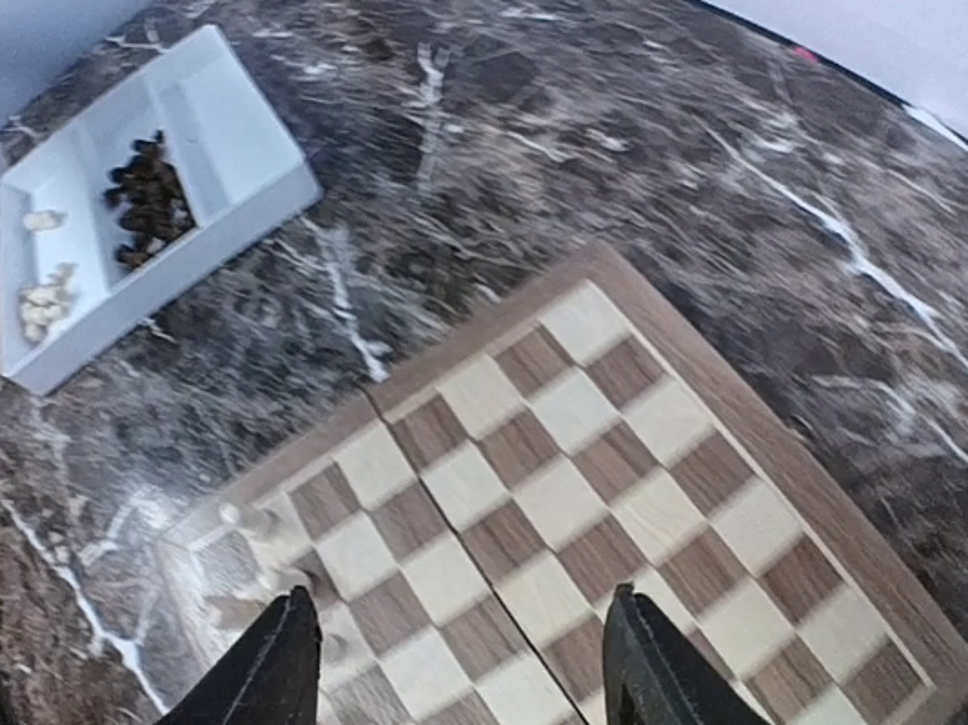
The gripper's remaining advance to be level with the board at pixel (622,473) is 0.137 m.
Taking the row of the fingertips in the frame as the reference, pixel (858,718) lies below it.
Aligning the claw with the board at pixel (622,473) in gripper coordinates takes 0.069 m right and 0.085 m down.
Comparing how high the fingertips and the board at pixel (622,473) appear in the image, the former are lower.
